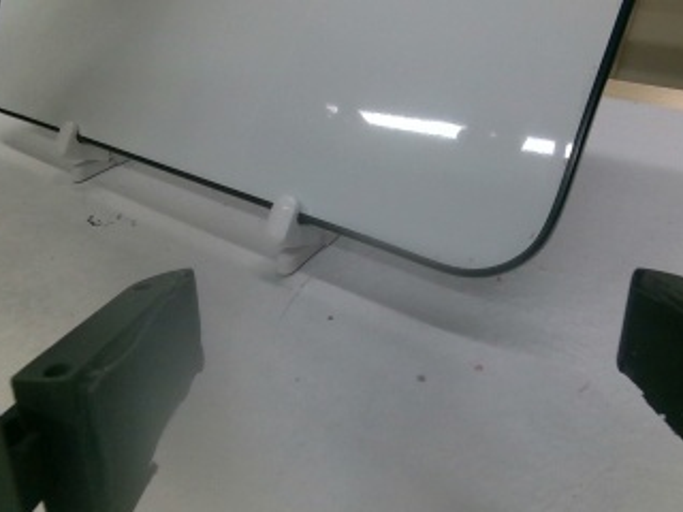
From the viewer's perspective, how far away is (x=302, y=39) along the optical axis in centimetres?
20.7

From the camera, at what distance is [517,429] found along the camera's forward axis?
0.494 feet

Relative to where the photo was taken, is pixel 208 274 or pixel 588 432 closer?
pixel 588 432

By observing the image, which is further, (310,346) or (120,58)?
(120,58)

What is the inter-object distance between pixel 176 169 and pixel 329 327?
0.390 ft

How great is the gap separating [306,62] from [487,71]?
8.1cm

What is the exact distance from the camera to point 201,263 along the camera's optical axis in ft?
0.75

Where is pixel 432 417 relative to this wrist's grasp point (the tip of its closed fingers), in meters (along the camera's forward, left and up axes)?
(0.045, -0.016, -0.049)

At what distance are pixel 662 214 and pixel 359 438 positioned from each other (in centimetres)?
19.5

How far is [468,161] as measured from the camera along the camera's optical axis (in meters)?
0.17

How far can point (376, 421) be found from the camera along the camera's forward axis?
0.517 feet

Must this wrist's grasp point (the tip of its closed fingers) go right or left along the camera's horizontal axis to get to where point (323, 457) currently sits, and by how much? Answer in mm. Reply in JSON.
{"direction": "left", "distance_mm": 21}

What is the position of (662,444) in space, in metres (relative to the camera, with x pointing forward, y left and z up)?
(0.142, -0.103, -0.061)

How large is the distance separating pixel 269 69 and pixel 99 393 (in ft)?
0.60

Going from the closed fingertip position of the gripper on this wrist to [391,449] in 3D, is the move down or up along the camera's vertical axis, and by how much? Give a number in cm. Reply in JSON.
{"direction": "down", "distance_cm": 5.6}

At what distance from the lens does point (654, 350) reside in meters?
0.08

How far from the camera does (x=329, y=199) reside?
19.6 cm

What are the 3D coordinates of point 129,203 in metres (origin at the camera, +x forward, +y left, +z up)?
(0.272, 0.121, 0.030)

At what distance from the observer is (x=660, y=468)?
0.447 feet

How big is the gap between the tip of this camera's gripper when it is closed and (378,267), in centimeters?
10.4

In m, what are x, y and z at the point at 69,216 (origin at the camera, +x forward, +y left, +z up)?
(0.268, 0.152, 0.022)

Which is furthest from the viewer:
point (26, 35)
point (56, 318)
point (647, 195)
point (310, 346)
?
point (26, 35)

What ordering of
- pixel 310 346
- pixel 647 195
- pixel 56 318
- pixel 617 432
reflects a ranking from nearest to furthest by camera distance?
pixel 617 432
pixel 310 346
pixel 56 318
pixel 647 195

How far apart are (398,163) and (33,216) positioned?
215 millimetres

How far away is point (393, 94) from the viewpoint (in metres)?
0.18

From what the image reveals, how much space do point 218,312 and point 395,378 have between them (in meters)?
0.08

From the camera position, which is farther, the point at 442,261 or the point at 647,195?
the point at 647,195
